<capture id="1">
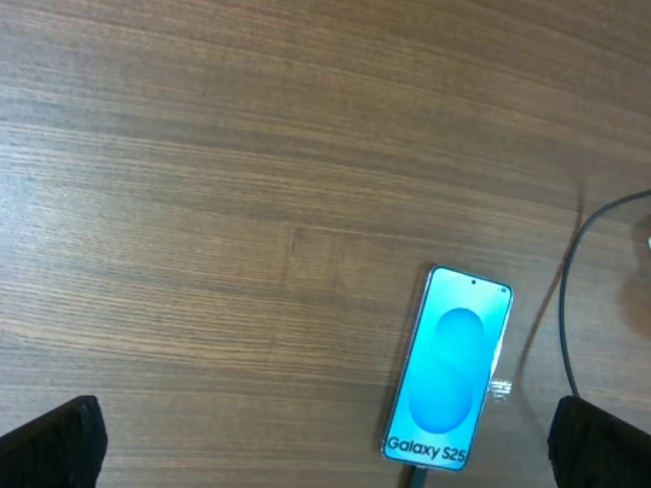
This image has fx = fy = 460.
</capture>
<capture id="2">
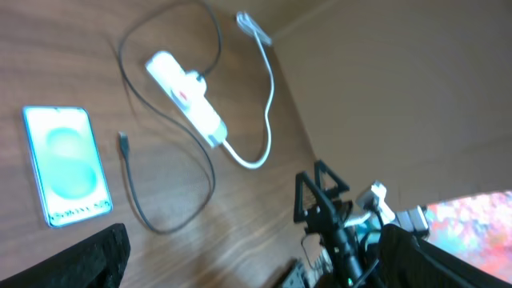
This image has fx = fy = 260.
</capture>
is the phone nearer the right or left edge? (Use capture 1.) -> right
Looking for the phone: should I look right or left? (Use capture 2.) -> left
